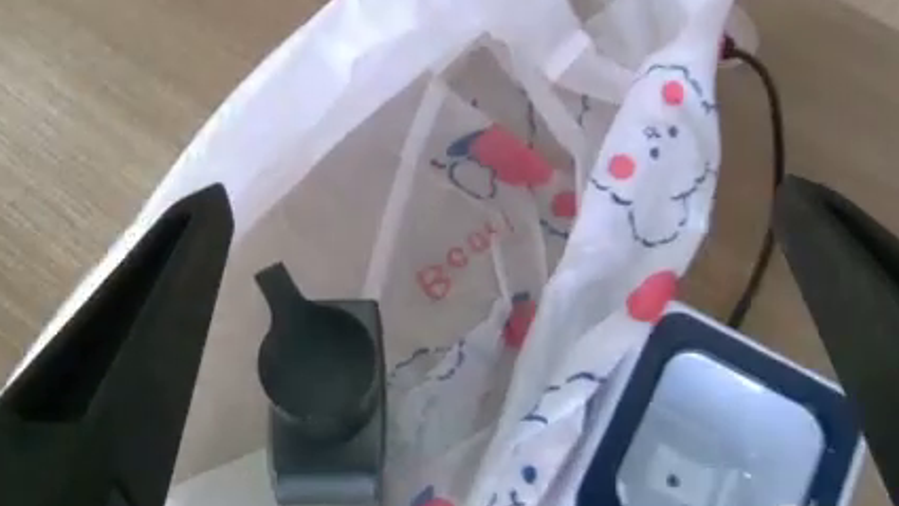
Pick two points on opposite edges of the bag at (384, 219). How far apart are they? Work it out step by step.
Physical size ≈ 16.4 cm
Opposite edges: (229, 99), (599, 386)
Size in the image = sqrt((599 - 229)^2 + (386 - 99)^2) = 468 px
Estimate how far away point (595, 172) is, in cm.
28.6
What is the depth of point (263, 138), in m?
0.237
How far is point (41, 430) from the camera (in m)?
0.069
